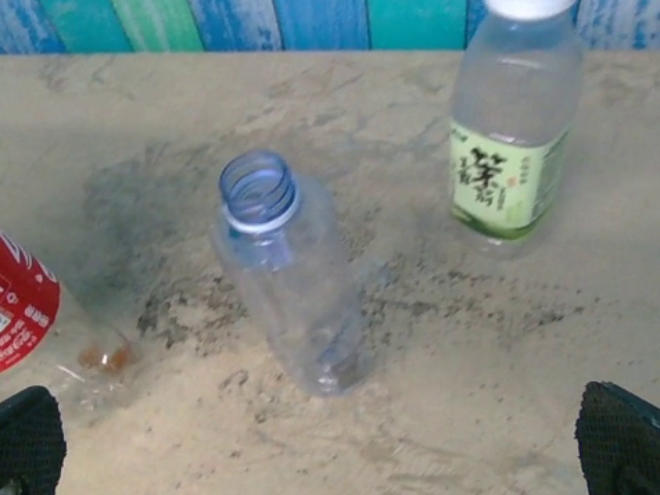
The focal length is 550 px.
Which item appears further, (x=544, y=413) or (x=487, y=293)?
(x=487, y=293)

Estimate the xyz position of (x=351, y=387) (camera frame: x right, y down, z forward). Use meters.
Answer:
(0.013, 0.087, 0.341)

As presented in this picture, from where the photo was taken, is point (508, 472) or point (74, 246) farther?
point (74, 246)

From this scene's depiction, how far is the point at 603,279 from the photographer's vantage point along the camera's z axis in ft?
1.200

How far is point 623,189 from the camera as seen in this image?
403 mm

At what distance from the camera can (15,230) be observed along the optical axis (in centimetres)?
47.4

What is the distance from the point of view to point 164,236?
1.459 ft

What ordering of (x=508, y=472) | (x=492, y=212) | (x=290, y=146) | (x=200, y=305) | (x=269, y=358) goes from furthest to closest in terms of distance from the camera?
(x=290, y=146), (x=200, y=305), (x=269, y=358), (x=492, y=212), (x=508, y=472)

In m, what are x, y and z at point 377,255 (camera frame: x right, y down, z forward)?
(0.035, 0.006, 0.403)

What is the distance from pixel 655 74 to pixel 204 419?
0.455 m

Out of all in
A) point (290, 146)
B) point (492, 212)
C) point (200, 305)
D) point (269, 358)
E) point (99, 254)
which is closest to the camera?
point (492, 212)

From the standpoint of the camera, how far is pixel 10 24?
24.96 inches

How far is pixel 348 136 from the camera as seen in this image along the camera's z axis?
477mm

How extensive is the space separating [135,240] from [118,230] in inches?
0.85

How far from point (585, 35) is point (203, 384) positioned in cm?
45.2

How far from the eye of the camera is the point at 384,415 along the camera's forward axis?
337 millimetres

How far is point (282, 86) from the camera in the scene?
1.739ft

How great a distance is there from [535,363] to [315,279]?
0.176m

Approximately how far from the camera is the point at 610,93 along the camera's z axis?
0.458 meters

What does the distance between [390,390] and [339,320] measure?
0.093 meters

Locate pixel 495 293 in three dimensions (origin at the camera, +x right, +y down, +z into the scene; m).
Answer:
(0.112, 0.031, 0.372)

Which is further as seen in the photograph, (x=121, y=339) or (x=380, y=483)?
(x=121, y=339)

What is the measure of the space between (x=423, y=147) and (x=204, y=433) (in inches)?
10.98
